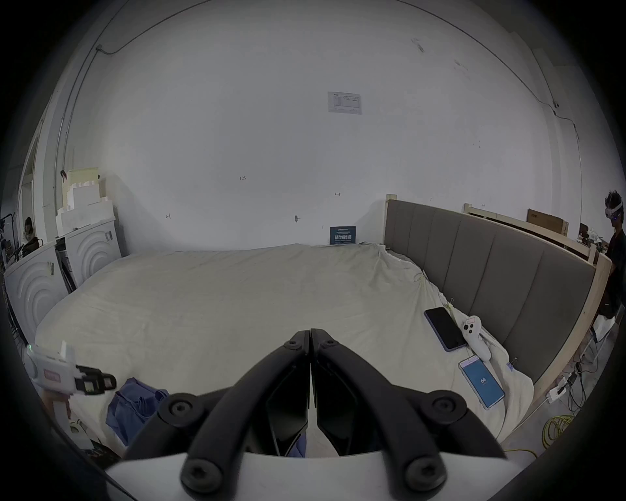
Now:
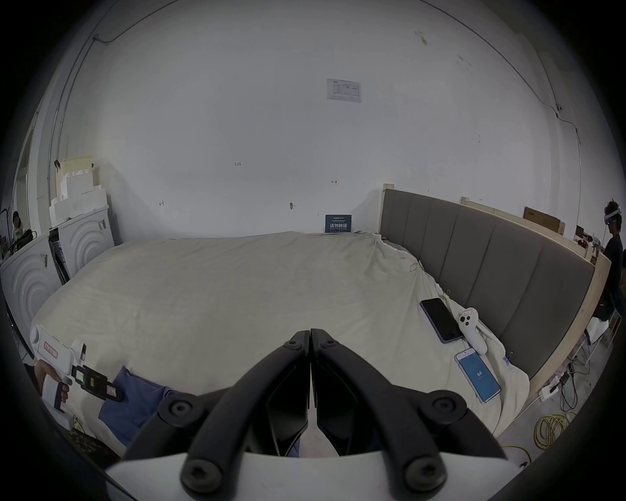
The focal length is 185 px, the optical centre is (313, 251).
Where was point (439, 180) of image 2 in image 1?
[441, 188]
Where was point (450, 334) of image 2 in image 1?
[454, 342]
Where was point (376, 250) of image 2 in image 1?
[380, 260]
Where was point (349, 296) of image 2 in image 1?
[354, 308]
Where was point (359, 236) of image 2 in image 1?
[363, 247]
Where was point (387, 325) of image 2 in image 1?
[392, 335]
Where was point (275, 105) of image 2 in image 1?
[278, 119]
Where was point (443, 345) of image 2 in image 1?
[447, 354]
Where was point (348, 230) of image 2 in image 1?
[353, 241]
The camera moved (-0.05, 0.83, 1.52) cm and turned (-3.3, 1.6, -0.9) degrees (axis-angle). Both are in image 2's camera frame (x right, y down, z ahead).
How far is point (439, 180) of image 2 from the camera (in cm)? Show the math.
Match in image 1: (441, 188)
Lens distortion: too large to triangulate
Depth ≈ 114.8 cm
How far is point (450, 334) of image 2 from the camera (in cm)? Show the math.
Match in image 1: (454, 342)
Lens distortion: too large to triangulate
Depth ≈ 36.7 cm
